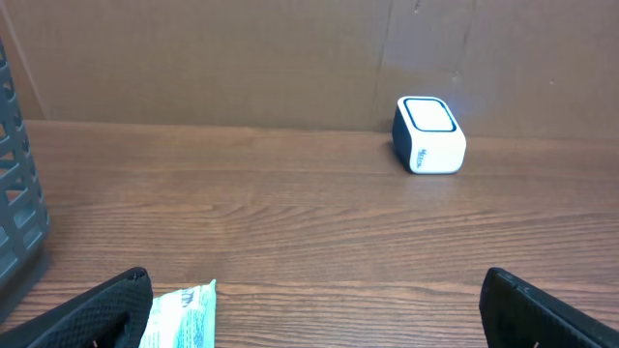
How far would I have to move to get from the point at (123,187) to the point at (71,79) in a straight line?
a. 30.9 cm b. 50.6 cm c. 18.9 cm d. 82.9 cm
=> a.
Can you tell how far the point at (123,187) is from the camera?
a. 28.8 cm b. 41.5 cm
=> b.
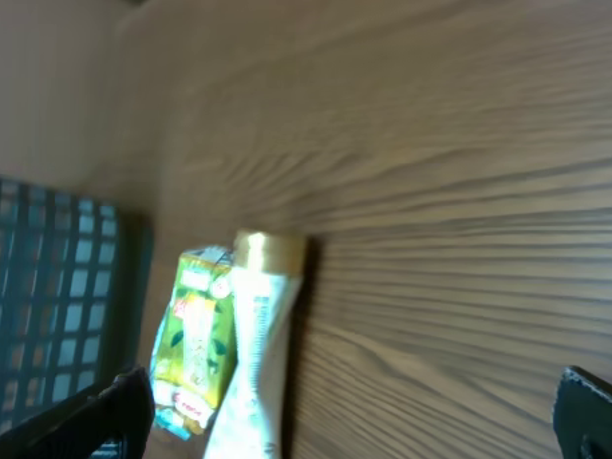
How far would I have to move to get from the point at (311,248) to the point at (15,205) in a straight line?
a. 17.9 cm b. 30.8 cm
=> b.
Can you tell how far the point at (205,276) is from the camera?
a. 33.3 cm b. 67.8 cm
=> a.
